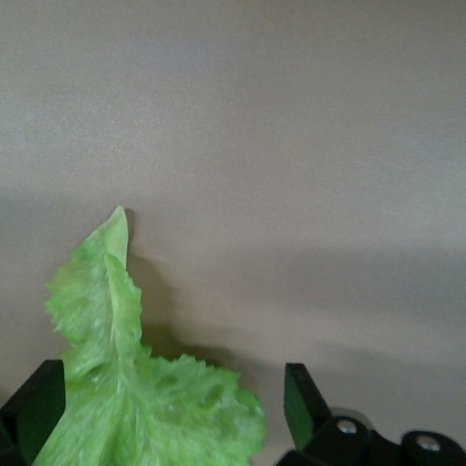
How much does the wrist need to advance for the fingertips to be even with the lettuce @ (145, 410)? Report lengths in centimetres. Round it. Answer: around 3 cm
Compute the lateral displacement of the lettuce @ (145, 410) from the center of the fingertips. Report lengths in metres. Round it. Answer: left 0.02 m
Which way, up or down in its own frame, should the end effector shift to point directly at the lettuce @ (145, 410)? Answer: down
